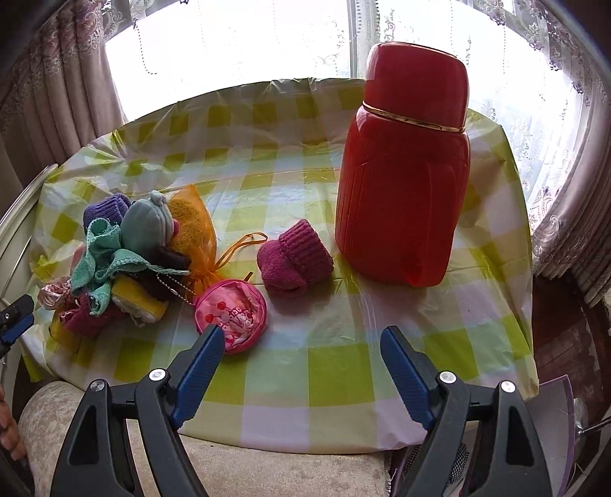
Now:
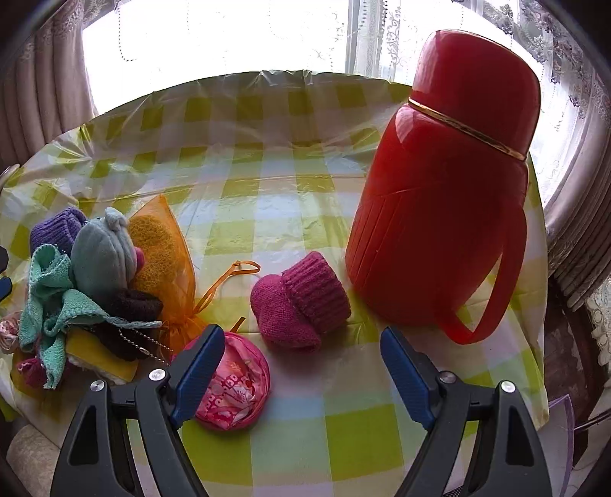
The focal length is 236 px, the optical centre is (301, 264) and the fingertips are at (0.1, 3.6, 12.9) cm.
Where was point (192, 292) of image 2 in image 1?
[213, 254]
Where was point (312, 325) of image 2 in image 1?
[298, 271]
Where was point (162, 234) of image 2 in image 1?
[193, 211]
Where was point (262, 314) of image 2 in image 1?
[263, 265]
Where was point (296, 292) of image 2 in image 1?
[286, 246]
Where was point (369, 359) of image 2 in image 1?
[348, 306]
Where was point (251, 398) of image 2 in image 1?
[249, 325]
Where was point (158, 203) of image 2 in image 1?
[189, 190]
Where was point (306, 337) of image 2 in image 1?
[293, 279]
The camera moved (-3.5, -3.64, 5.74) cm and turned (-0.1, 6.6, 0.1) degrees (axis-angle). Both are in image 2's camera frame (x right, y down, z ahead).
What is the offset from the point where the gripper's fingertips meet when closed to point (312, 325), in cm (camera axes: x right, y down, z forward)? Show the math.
In image 1: (298, 271)
Lens distortion: small
Without the rotation = (298, 271) rotated by (0.1, -6.6, -0.1) degrees = (271, 271)
Parallax in y = 271 − 325 = -54 px
Pixels from centre = 271 − 264 = 7 px
Depth = (focal length × move down − pixels from centre × move ahead) ÷ parallax = (236 × (-3.64) − 7 × 5.74) ÷ (-54) = (-859.04 − 40.18) ÷ (-54) = -899.22 ÷ (-54) = 16.7 cm
Right of the camera = (x − centre x) × depth ÷ focal length = (312 − 301) × 16.7 ÷ 236 = 0.8 cm
Down from the camera = (y − centre y) × depth ÷ focal length = (325 − 264) × 16.7 ÷ 236 = 4.3 cm
From the fingertips = (right, down, depth) − fingertips = (0.8, 4.3, 16.7) − (0.1, 3.6, 12.9) = (0.7, 0.7, 3.8) cm
Would the fingertips close on that exact spot? no
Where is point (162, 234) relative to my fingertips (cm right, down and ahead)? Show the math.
In image 1: (193, 211)
Lens distortion: too large to triangulate
Estimated depth ≈ 17.7 cm
Right of the camera ≈ -11.9 cm
Down from the camera ≈ -2.5 cm
From the fingertips = (right, down, depth) − fingertips = (-11.9, -2.5, 17.7) − (0.1, 3.6, 12.9) = (-12.0, -6.1, 4.8) cm
Would the fingertips close on that exact spot? no
